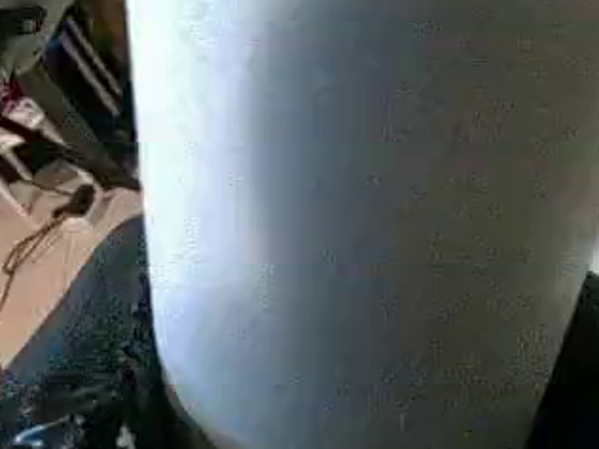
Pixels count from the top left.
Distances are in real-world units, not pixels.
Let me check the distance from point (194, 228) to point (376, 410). approx 2 centimetres
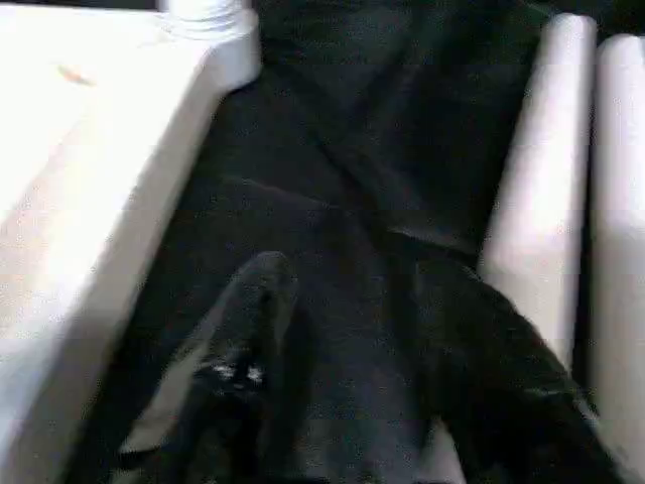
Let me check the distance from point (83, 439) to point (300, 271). approx 11 centimetres
